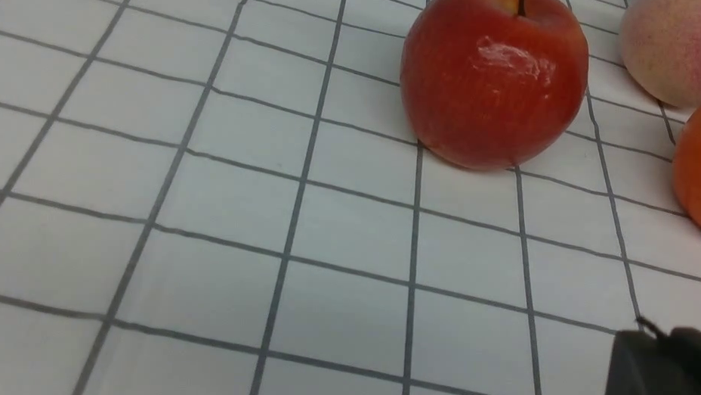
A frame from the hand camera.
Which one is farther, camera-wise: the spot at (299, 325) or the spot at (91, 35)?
The spot at (91, 35).
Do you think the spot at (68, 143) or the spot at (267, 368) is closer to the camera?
The spot at (267, 368).
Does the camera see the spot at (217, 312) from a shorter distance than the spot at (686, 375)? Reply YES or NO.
NO.
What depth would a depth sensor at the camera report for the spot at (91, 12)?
About 31.2 cm.
